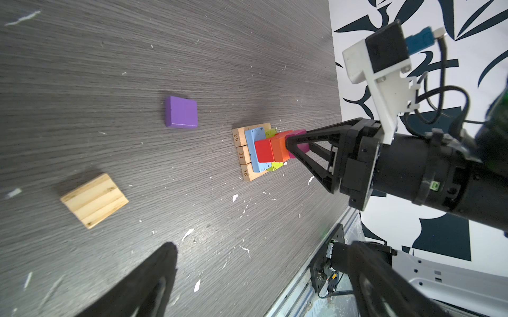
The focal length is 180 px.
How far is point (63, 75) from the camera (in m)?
0.140
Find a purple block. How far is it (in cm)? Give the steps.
Position in the image: (180, 108)
Edges: (181, 98), (181, 127)
Span in the image = 127 - 98 = 29 px
Real span ≈ 3.1 cm
Depth = focal length × real span / span in the image = 180 × 3.1 / 29 = 19.2 cm
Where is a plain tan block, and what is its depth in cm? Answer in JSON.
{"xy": [98, 198], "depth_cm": 14.1}
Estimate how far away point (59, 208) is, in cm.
13.6
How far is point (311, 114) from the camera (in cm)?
45.7
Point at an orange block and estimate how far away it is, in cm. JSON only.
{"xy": [277, 141], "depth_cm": 22.5}
